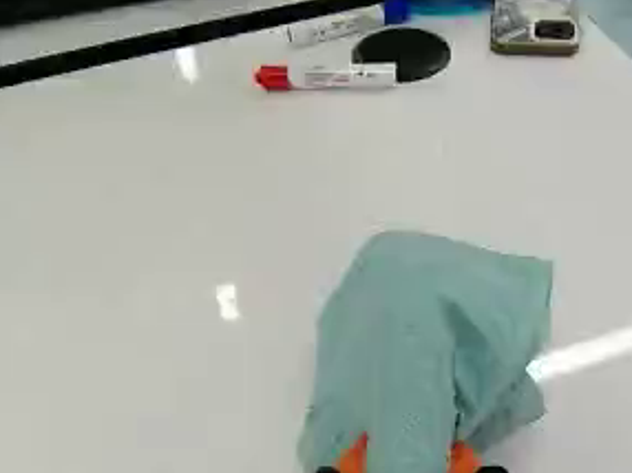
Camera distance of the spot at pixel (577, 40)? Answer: 488 mm.
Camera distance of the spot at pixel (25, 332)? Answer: 355 mm.
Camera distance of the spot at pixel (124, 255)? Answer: 391 mm.
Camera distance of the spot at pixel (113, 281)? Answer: 375 mm.
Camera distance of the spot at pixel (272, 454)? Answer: 269 mm.
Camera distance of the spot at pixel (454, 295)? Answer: 144 mm.
